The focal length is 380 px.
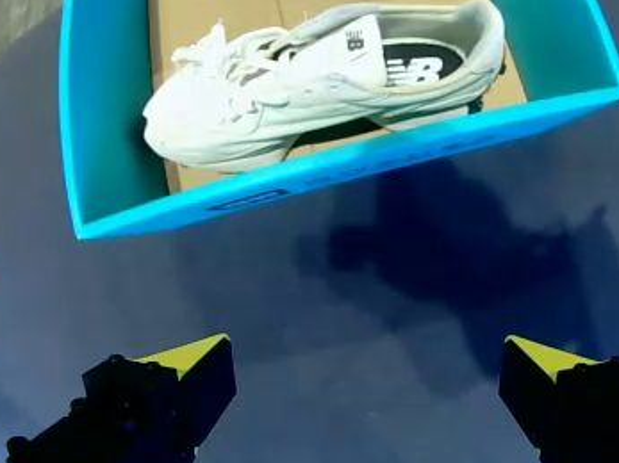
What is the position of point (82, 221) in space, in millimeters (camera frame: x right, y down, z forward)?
(-151, -4, 217)

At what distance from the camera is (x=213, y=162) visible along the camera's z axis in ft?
0.959

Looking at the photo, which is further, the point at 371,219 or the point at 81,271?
the point at 81,271

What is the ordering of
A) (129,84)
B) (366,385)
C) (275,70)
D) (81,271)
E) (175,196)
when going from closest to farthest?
(175,196) → (275,70) → (129,84) → (366,385) → (81,271)

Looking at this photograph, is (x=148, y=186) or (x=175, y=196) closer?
(x=175, y=196)

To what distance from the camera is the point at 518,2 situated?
0.246 m

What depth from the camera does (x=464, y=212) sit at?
31.4 centimetres

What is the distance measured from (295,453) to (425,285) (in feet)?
0.751

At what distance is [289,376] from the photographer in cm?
34.7

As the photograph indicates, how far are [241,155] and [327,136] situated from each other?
0.261 ft

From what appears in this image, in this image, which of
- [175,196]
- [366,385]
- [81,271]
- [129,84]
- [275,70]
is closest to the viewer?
[175,196]

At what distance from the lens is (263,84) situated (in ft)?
0.748

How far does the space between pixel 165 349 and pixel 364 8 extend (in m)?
0.363

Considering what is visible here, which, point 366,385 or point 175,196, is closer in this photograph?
point 175,196

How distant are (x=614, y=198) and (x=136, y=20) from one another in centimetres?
53.0

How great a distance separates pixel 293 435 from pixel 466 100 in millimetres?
354

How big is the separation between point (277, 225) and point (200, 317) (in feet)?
0.402

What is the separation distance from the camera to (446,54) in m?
0.264

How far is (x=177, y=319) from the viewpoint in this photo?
1.179ft

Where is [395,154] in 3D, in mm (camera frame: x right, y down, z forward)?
(47, -43, 202)

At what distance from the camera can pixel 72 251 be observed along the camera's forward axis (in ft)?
1.230

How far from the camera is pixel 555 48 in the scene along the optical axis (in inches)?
8.66

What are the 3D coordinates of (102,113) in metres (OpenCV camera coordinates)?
(-0.167, -0.088, 0.254)
